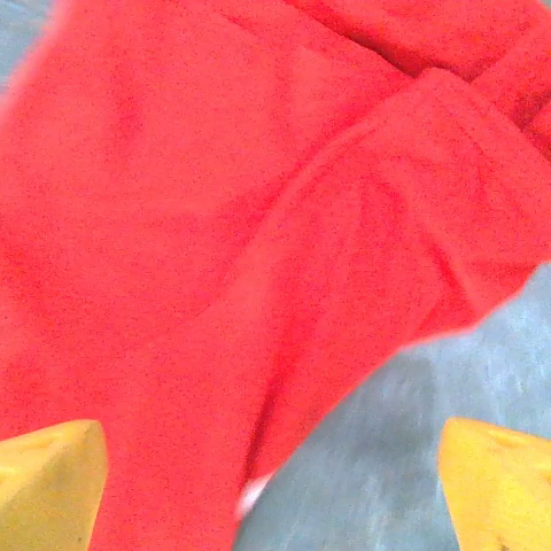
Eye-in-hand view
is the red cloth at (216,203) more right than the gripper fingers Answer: No
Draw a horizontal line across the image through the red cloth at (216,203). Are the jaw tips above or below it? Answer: Below
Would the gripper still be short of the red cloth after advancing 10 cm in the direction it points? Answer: Yes
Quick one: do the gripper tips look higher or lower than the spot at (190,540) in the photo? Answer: Higher
